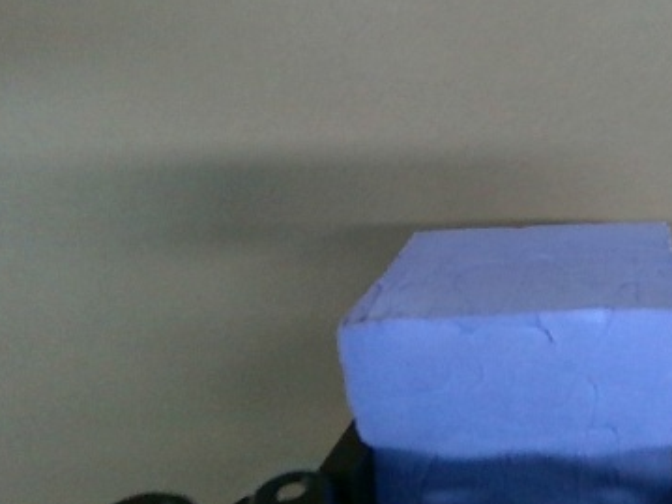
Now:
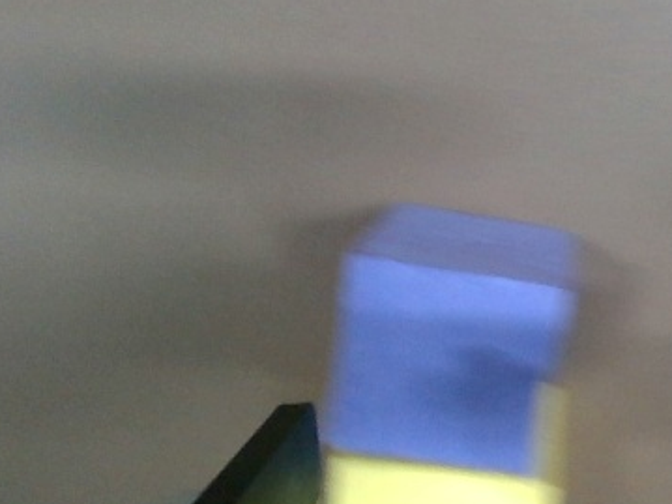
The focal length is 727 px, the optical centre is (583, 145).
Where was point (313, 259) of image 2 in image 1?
hidden
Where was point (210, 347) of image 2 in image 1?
[279, 459]
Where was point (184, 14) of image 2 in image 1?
[211, 114]
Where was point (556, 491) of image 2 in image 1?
out of view
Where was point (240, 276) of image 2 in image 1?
[299, 380]
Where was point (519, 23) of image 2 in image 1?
[553, 71]
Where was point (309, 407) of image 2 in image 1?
on the gripper
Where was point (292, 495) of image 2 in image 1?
on the gripper
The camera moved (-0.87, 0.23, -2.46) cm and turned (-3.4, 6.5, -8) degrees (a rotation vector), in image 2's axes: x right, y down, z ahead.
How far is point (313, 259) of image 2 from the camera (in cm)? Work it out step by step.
Same point in image 1: hidden, so can't triangulate
Depth ≈ 25.7 cm
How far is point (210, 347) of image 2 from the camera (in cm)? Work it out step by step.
Same point in image 1: (279, 459)
Lens distortion: small
Corrected for the turn = (279, 459) rotated by (3.4, -6.5, 8) degrees = (145, 374)
Parallax in x = 145 − 210 = -65 px
Pixels from centre = 145 − 583 = -438 px
Depth = (focal length × move right − pixels from centre × move ahead) / parallax = (727 × (-0.87) − (-438) × (-2.46)) / (-65) = (-632.49 − 1077.48) / (-65) = -1709.97 / (-65) = 26.3 cm
